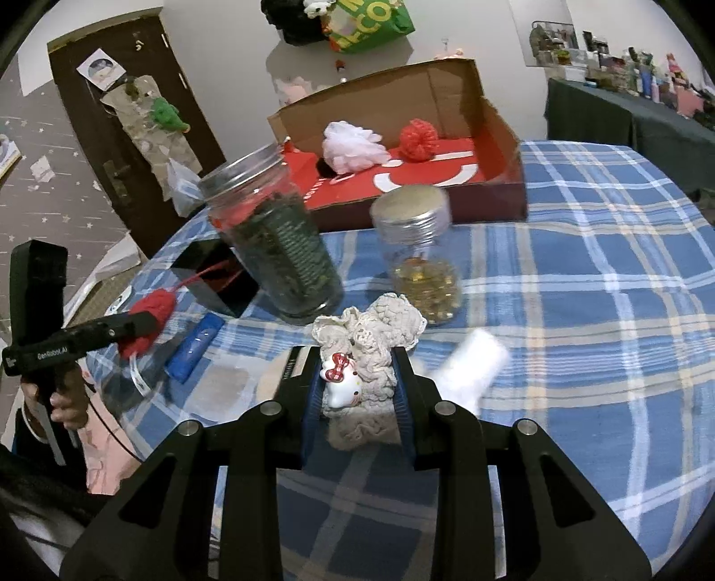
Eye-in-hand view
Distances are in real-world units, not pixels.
The vector from the point at (247, 229) to the point at (470, 86) has a length of 39.6cm.
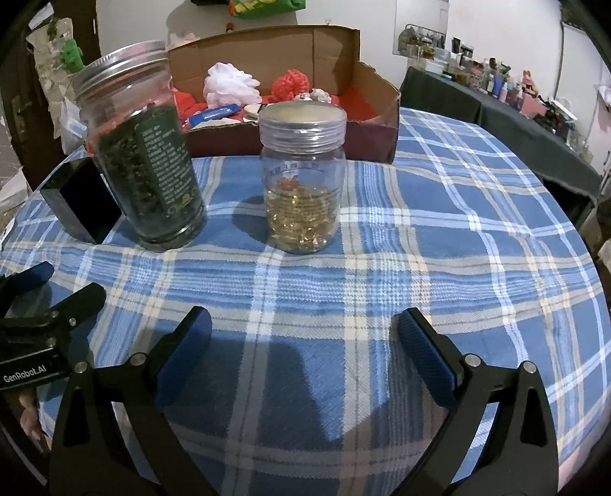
The vector from the blue plaid tablecloth at pixel (439, 236) to the point at (304, 175) has a length of 10.4cm.
